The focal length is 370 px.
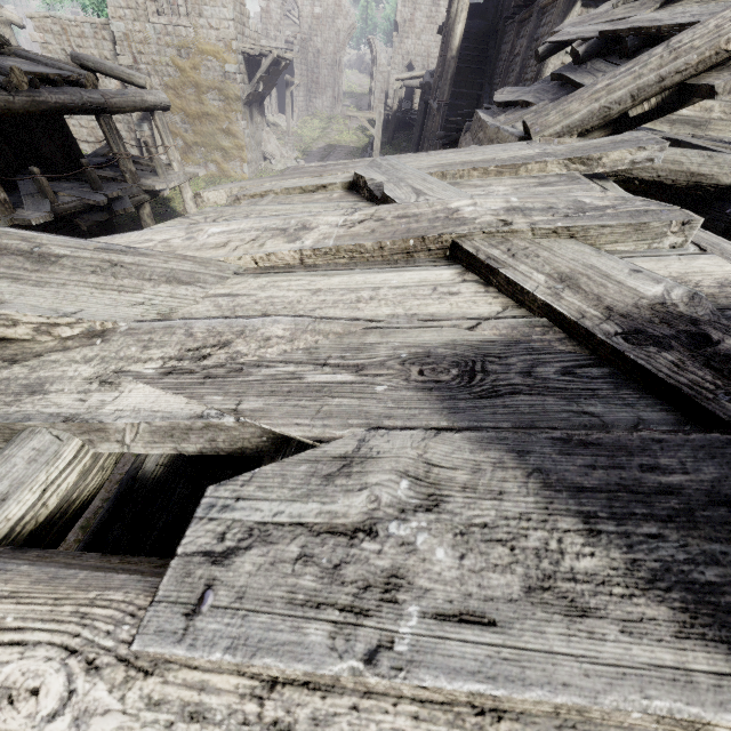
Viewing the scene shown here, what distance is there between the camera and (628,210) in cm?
160

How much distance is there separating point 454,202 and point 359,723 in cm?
199

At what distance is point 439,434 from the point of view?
86 centimetres

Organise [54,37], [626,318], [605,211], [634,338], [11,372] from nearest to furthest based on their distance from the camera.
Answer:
[634,338], [626,318], [11,372], [605,211], [54,37]

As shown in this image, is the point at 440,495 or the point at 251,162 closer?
the point at 440,495

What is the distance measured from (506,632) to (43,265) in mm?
1927

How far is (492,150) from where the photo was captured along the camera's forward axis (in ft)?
12.0

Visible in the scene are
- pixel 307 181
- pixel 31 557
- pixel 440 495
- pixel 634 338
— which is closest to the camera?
pixel 440 495

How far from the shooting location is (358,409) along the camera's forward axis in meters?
0.98

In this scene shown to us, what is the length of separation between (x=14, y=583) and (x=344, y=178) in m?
3.05

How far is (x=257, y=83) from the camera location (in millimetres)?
20094

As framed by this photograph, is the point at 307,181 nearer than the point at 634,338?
No

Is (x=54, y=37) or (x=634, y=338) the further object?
(x=54, y=37)

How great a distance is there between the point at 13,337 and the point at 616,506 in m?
1.93

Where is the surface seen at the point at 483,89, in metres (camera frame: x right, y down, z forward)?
(5.11, -11.93, 15.81)

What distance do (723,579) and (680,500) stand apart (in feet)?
0.44

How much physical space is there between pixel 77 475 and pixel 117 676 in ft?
2.34

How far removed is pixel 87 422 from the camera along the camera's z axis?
1.08 m

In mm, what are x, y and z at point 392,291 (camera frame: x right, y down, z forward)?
(109, -300, 1486)

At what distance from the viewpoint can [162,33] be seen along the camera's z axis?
18.3 metres

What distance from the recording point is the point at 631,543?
62cm

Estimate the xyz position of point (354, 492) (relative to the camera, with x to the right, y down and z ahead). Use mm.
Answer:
(-23, 266, 763)

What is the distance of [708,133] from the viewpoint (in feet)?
24.6
